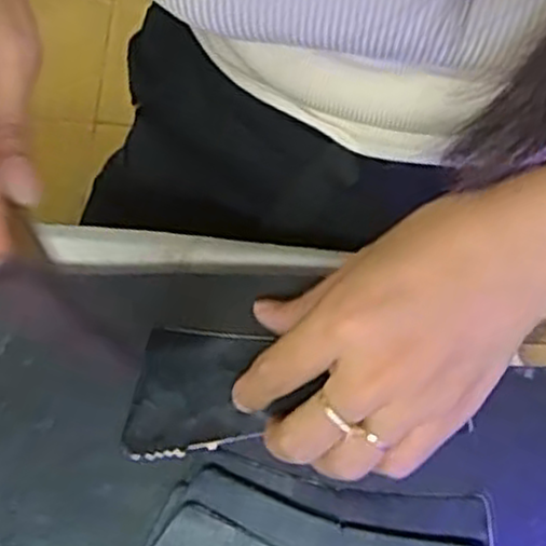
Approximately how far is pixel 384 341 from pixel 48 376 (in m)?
0.15

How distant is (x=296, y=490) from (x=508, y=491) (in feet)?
0.30

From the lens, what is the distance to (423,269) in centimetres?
27.6

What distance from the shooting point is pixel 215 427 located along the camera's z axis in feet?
1.12

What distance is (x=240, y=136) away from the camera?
1.481ft

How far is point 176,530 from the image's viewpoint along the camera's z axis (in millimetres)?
326

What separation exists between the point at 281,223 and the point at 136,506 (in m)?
0.17

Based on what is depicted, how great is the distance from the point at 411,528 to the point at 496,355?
0.09 metres

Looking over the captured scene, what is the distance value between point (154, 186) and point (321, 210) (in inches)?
6.73

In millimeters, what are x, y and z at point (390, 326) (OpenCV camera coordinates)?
(41, 19, 275)

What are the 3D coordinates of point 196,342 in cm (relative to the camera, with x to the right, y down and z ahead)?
(-3.2, 3.0, 35.0)

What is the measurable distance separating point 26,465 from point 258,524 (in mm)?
100

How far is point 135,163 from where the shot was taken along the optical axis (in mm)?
578

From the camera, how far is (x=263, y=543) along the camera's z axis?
326mm

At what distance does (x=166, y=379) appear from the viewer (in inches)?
13.67

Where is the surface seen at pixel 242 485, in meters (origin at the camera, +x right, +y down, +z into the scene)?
(-0.012, 0.089, 0.333)

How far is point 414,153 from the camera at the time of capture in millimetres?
381

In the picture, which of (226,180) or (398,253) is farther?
(226,180)

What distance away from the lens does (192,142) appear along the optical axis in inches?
19.37
